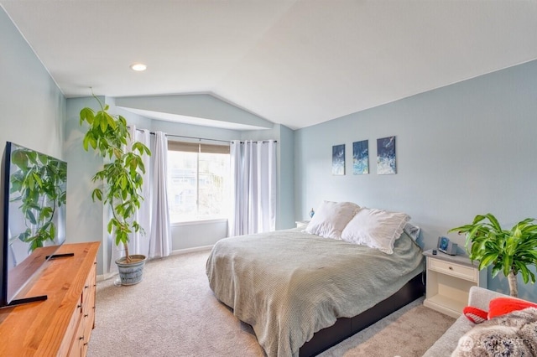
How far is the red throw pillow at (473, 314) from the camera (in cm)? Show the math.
Endpoints: (463, 311), (487, 319)
Real size ~ 14.4 cm
Size in the image = sqrt((487 - 463)**2 + (319 - 311)**2) = 25 px
Focal length ~ 240 px
Distance = focal length * real size / size in the image = 240 * 14.4 / 25 = 138.2 cm
